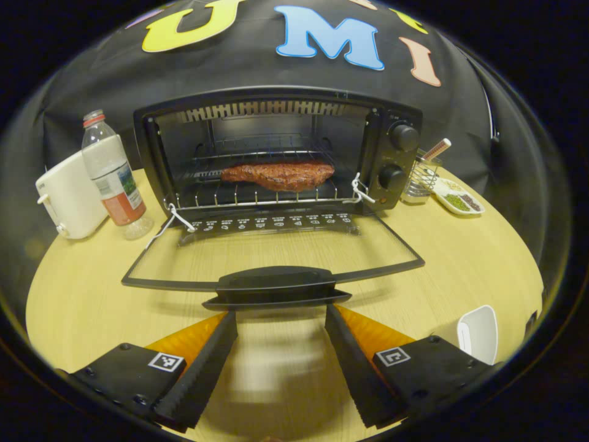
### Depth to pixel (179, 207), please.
243 millimetres

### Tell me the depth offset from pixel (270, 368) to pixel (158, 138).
52 millimetres

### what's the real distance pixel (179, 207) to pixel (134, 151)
455 millimetres

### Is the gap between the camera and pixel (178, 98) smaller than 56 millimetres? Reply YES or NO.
NO

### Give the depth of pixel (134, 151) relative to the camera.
433 millimetres

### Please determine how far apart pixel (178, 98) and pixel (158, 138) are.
65 millimetres

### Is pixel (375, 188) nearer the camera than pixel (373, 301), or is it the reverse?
pixel (373, 301)

